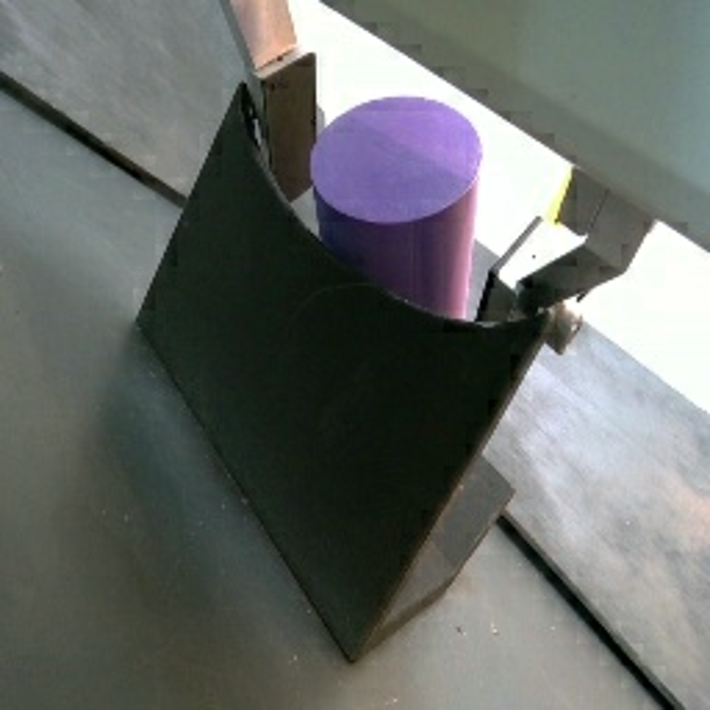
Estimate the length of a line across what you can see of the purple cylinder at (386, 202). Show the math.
Physical size ≈ 4.3 cm
Edges: (316, 196), (474, 211)
Size in pixels = √((474 - 316)² + (211 - 196)²) = 159 px
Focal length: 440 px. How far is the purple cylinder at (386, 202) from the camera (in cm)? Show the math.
Depth = focal length · physical size / size in pixels = 440 · 4.3 / 159 = 11.9 cm
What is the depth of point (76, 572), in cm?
7.3
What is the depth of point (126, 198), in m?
0.280
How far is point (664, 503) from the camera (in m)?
0.307
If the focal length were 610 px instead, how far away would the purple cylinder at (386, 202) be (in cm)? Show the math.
Depth = focal length · physical size / size in pixels = 610 · 4.3 / 159 = 16.5 cm
